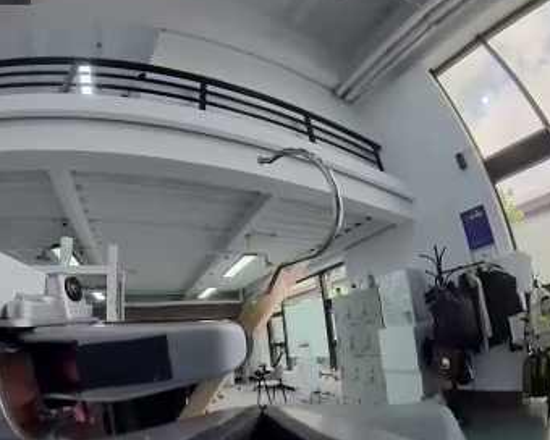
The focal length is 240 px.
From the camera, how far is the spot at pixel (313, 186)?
~2.35 m.

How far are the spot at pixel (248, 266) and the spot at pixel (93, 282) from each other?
~3.11 m.

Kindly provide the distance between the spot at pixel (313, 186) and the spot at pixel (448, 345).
~1.92 m.

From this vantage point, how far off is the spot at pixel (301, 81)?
~3.76 m.

